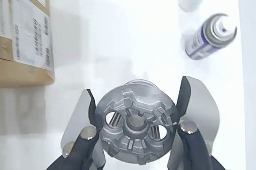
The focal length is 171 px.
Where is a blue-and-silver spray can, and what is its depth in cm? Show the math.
Pixel: (210, 36)
Edges: (201, 26), (218, 49)
Size in pixels = sqrt((218 - 201)^2 + (49 - 26)^2) = 29 px
True size: about 3.9 cm
Distance = focal length * true size / size in pixels = 171 * 3.9 / 29 = 23.0 cm
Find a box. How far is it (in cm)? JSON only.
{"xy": [11, 0], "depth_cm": 21.5}
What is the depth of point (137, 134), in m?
0.109
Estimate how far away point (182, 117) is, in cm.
9.2
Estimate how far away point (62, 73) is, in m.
0.312
